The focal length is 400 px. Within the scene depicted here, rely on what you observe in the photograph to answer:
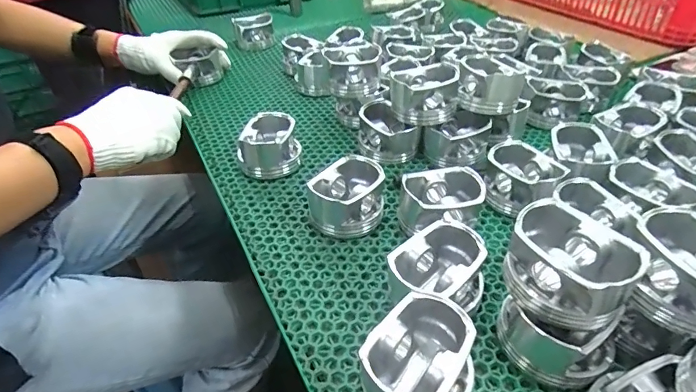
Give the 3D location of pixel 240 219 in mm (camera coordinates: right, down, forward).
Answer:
(-112, 25, 421)

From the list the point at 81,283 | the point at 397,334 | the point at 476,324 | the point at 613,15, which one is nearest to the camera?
the point at 397,334

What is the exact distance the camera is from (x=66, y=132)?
381mm

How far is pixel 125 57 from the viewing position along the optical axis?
645mm

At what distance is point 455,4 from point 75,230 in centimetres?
92.3

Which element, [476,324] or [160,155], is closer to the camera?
[476,324]

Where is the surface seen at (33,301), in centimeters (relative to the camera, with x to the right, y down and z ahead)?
(-36.6, 12.3, 46.9)

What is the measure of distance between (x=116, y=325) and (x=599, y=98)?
2.298 ft

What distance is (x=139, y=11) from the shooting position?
101.1 cm

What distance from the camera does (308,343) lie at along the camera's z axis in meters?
0.311

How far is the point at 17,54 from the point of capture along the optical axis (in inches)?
25.18

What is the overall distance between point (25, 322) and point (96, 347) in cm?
7.7

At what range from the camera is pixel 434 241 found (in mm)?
346

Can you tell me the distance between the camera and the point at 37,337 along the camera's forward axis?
0.451 meters

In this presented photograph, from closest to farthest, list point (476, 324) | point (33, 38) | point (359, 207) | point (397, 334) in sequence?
point (397, 334) < point (476, 324) < point (359, 207) < point (33, 38)

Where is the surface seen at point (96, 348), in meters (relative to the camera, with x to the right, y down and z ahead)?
(-0.295, 0.179, 0.475)

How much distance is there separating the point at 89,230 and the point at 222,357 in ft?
0.977

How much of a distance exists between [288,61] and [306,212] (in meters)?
0.357

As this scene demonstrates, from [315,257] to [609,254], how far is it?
0.234 metres

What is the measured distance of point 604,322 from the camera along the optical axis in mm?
262

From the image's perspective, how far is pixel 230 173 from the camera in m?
0.485

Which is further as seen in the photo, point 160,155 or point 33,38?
point 33,38

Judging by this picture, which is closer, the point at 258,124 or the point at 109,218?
the point at 258,124
